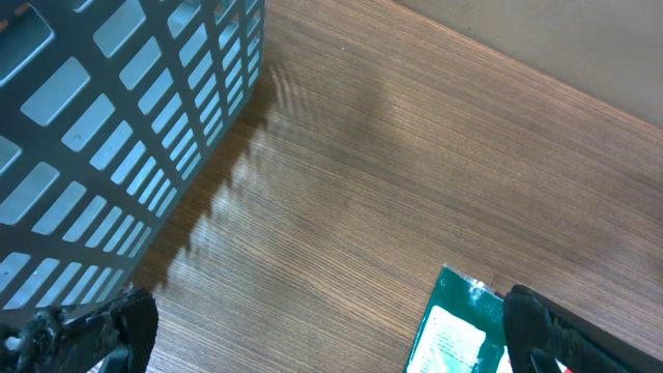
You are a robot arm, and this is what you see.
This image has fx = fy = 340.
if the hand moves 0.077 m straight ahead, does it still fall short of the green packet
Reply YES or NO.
YES
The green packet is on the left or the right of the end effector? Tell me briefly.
From what I can see, right.
